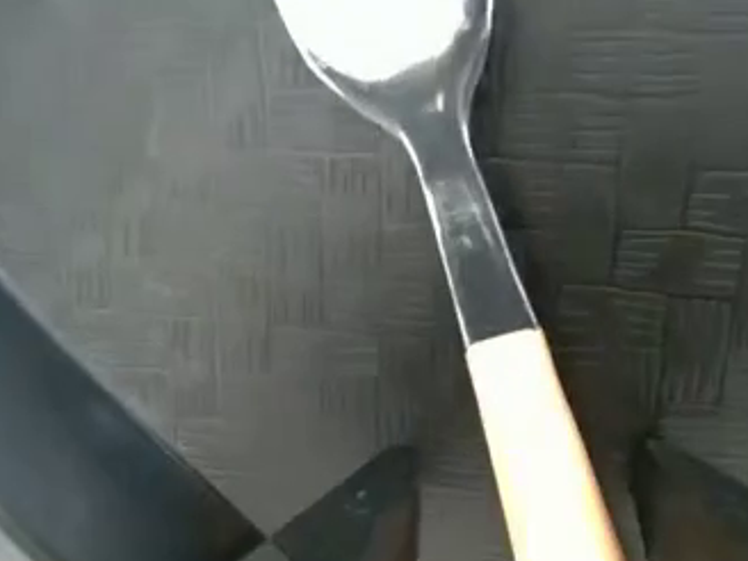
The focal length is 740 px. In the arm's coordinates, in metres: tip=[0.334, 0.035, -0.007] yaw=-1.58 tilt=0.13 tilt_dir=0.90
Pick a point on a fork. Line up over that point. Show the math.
Fork: pixel (511, 372)
Going straight down, the gripper lands at: (527, 484)
Error right in the picture ≈ -0.002 m
Error up in the picture ≈ 0.021 m
Picture right, in the arm's axes = (cos(yaw), sin(yaw)) = (cos(-1.58), sin(-1.58)) = (-0.009, -1.000)
Picture up, in the arm's axes = (-sin(yaw), cos(yaw)) = (1.000, -0.009)
Move = error right × picture right + error up × picture up = -0.002 × (-0.009, -1.000) + 0.021 × (1.000, -0.009) = (0.021, 0.002) m
Target = tip + move = (0.334, 0.035) + (0.021, 0.002) = (0.355, 0.037) m
Length of the move = √(0.021² + 0.002²) = 0.021 m
Lined up to begin with (within 0.02 m)? 0.021 ≥ 0.02, so no
